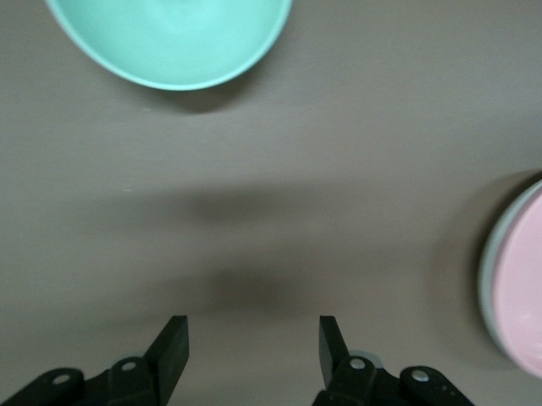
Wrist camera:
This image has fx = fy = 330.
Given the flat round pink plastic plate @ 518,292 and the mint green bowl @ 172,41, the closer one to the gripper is the mint green bowl.
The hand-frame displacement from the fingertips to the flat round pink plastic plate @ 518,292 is 9.5 inches to the right, 1.2 inches down and 5.5 inches forward.
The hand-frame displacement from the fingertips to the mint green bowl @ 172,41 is 2.3 inches to the left, 6.7 inches up and 3.0 inches forward.
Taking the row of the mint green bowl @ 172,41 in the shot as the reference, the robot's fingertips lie below it.
